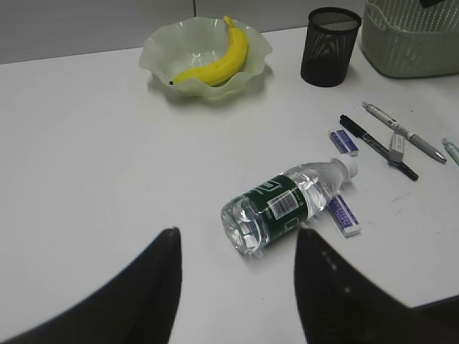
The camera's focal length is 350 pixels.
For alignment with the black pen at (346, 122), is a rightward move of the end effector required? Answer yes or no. Yes
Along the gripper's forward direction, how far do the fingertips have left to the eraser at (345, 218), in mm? Roughly 253 mm
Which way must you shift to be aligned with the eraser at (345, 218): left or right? Right
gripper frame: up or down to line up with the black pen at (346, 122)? Down
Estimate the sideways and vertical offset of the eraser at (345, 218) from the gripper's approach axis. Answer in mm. 129 mm to the right / 136 mm down
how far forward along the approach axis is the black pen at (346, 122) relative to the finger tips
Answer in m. Roughly 0.407 m
